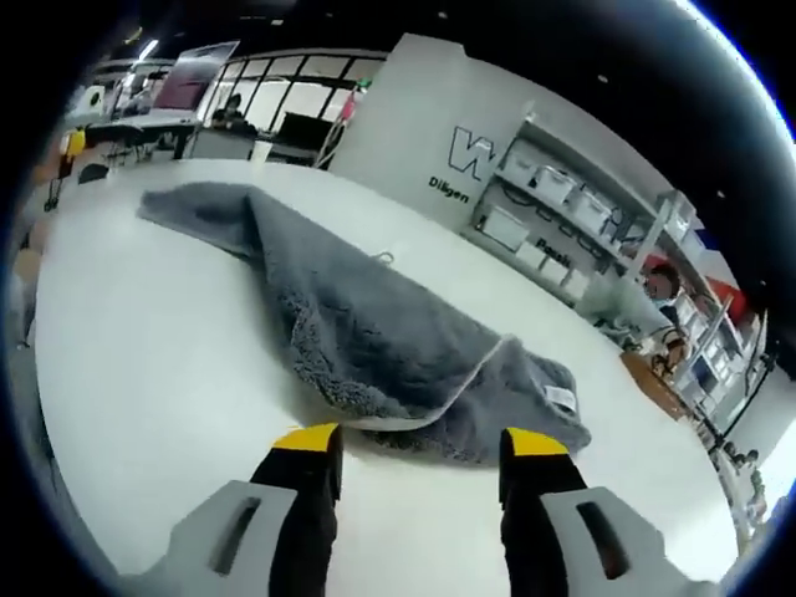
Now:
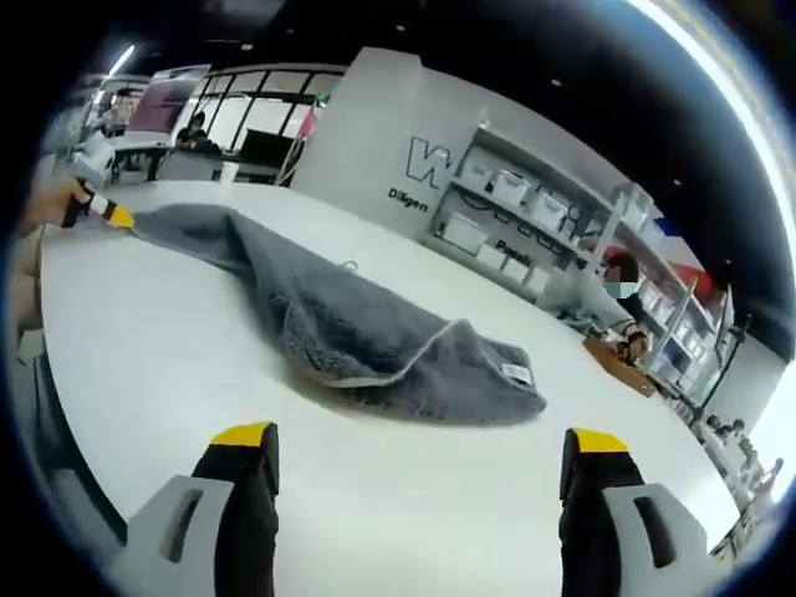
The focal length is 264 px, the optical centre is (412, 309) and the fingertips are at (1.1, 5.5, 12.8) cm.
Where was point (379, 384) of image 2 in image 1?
[412, 428]
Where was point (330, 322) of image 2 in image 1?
[354, 333]
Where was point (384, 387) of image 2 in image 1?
[417, 430]
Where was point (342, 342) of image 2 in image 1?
[367, 360]
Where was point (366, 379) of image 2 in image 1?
[394, 421]
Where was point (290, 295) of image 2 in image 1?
[304, 297]
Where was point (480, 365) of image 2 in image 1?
[526, 390]
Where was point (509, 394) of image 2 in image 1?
[554, 428]
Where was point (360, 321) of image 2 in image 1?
[391, 331]
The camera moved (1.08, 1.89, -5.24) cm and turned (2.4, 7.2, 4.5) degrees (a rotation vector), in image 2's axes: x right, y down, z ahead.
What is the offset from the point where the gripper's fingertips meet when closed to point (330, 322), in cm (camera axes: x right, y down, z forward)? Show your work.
Match in image 1: (354, 333)
Lens distortion: small
Without the rotation = (354, 333) rotated by (-2.4, -7.2, -4.5) degrees = (320, 351)
Parallax in y = 351 − 322 = 29 px
Pixels from centre = 351 − 309 = 42 px
Depth = (focal length × move down − pixels from centre × move ahead) ÷ parallax = (264 × 1.89 − 42 × (-5.24)) ÷ 29 = (498.96 − (-220.08)) ÷ 29 = 719.04 ÷ 29 = 24.8 cm
Right of the camera ≈ -7.9 cm
Down from the camera ≈ 1.3 cm
From the fingertips = (right, down, depth) − fingertips = (-7.9, 1.3, 24.8) − (1.1, 5.5, 12.8) = (-9.0, -4.2, 12.0) cm
Between the fingers? no
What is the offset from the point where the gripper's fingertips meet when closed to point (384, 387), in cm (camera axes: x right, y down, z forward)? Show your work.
Match in image 1: (417, 430)
Lens distortion: small
Without the rotation = (417, 430) rotated by (-2.4, -7.2, -4.5) degrees = (394, 445)
Parallax in y = 445 − 387 = 58 px
Pixels from centre = 445 − 309 = 136 px
Depth = (focal length × move down − pixels from centre × move ahead) ÷ parallax = (264 × 1.89 − 136 × (-5.24)) ÷ 58 = (498.96 − (-712.64)) ÷ 58 = 1211.6 ÷ 58 = 20.9 cm
Right of the camera ≈ -2.2 cm
Down from the camera ≈ 6.4 cm
From the fingertips = (right, down, depth) − fingertips = (-2.2, 6.4, 20.9) − (1.1, 5.5, 12.8) = (-3.3, 0.9, 8.1) cm
Between the fingers? no
